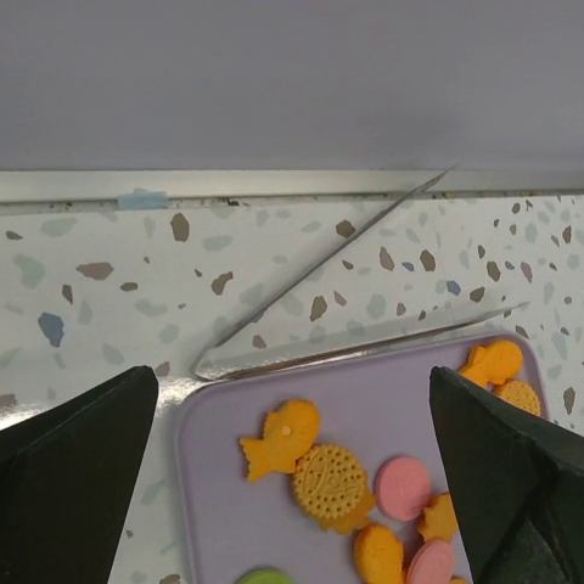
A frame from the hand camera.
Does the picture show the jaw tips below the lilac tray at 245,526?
No

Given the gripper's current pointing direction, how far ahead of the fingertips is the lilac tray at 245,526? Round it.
Approx. 0.01 m

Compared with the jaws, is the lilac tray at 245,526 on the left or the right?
Left

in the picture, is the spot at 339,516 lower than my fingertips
Yes

